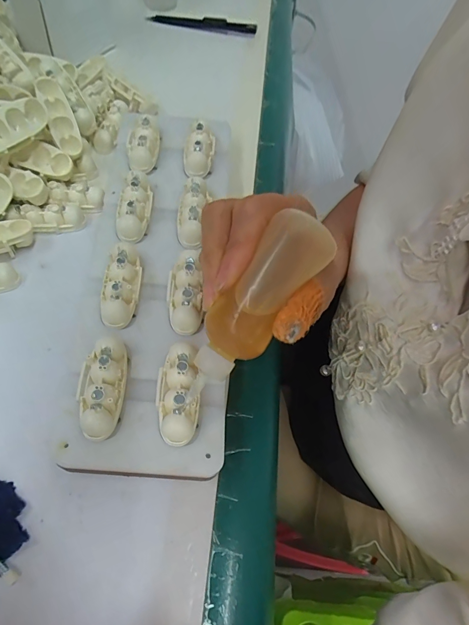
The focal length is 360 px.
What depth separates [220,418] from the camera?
0.207 m

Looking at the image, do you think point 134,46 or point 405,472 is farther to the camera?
point 134,46

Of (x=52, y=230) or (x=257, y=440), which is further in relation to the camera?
(x=52, y=230)

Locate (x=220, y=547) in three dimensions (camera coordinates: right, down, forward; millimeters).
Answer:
(-7, 133, 182)

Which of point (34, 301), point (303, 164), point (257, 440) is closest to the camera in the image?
point (257, 440)

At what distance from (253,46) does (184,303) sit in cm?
40.7

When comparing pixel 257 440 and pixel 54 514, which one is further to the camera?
pixel 257 440

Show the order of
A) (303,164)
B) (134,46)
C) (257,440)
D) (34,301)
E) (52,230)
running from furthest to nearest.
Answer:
1. (303,164)
2. (134,46)
3. (52,230)
4. (34,301)
5. (257,440)

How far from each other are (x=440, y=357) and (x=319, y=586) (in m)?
0.358

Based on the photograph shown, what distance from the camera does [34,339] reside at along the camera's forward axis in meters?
0.235

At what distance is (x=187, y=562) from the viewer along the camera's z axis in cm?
17.5

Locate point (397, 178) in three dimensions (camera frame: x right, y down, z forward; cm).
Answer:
(11.1, -8.8, 28.9)

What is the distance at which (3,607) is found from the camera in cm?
14.7

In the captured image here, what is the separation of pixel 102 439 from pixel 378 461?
0.625ft

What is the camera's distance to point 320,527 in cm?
35.7

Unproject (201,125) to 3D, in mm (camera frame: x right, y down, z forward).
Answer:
(-32, -152, 335)

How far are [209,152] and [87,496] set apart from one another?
28.0 centimetres

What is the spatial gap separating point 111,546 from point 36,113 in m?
0.313

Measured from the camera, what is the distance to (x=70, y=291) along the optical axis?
0.822ft

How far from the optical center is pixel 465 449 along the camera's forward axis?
21.3cm

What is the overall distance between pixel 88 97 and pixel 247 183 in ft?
0.521

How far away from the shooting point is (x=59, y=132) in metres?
0.303

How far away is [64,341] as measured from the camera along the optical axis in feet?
0.773
